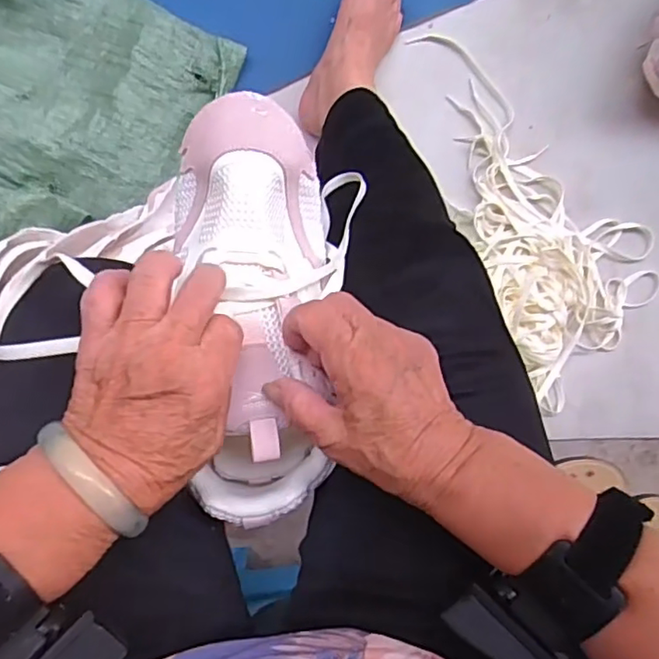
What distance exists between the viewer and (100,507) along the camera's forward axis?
26.2 cm

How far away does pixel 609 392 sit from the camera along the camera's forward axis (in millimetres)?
687

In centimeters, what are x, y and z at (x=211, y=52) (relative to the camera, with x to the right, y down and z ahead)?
(-13.0, -30.7, 66.2)

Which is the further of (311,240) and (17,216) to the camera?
(17,216)

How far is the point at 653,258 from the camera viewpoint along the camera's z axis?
67.9cm

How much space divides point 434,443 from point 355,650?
0.109 metres

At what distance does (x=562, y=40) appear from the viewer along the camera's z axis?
682 mm

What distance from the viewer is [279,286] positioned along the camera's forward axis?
34.9cm

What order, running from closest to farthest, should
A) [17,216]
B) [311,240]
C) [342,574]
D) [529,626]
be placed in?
[529,626] → [342,574] → [311,240] → [17,216]

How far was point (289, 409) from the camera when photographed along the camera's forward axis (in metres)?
0.318

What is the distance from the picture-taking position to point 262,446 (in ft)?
1.115

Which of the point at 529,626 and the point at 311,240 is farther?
the point at 311,240

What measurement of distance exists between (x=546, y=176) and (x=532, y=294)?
14.7 cm

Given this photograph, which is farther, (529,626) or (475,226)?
(475,226)

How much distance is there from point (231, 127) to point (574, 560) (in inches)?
11.20

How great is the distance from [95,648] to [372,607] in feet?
0.476

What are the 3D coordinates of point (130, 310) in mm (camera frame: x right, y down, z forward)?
(-95, -9, 285)

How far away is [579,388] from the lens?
26.93 inches

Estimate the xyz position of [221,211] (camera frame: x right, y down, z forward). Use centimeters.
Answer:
(-6.3, -6.9, 34.9)

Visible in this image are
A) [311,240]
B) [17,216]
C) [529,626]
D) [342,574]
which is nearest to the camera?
[529,626]

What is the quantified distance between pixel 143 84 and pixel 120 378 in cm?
48.7

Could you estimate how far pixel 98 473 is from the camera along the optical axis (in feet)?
0.866

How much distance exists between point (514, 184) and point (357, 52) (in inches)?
9.00
